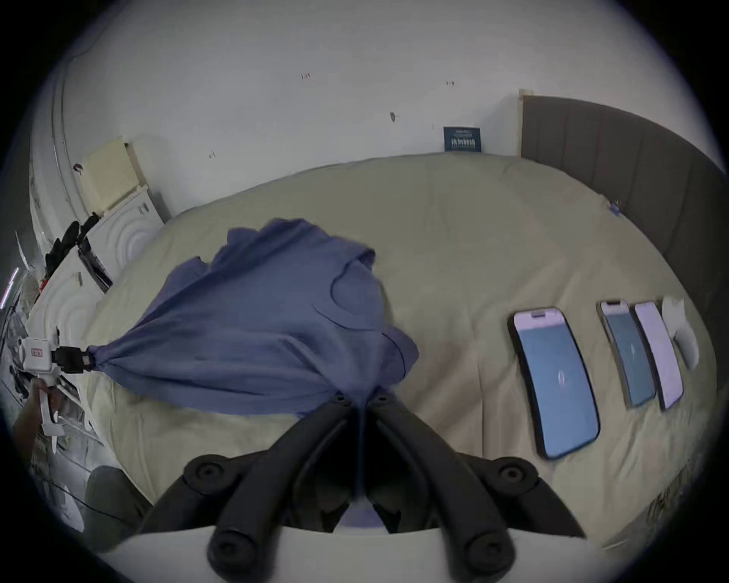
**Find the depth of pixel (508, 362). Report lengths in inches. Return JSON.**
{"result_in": 6.3}

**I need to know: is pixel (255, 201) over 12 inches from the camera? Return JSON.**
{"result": true}

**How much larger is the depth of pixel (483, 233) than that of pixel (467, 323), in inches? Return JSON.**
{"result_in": 3.7}

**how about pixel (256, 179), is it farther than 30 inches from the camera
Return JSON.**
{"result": true}

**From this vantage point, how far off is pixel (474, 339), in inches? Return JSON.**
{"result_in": 7.2}

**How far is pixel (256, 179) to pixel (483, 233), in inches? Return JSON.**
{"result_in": 44.2}

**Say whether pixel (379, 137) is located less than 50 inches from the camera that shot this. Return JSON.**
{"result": true}

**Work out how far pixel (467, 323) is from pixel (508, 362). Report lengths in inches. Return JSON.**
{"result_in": 2.2}

